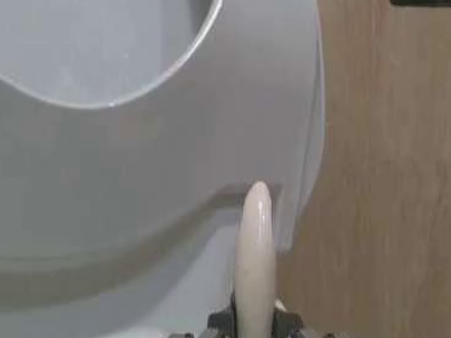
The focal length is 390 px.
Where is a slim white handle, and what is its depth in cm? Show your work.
Position in the image: (255, 263)
Edges: (235, 276), (274, 276)
Span in pixels = 274 - 235 = 39 px
Physical span ≈ 2.0 cm
Distance from the camera = focal length * physical span / span in pixels = 390 * 2.0 / 39 = 20.0 cm
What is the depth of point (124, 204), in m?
0.221
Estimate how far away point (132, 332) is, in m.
0.251
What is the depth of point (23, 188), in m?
0.184
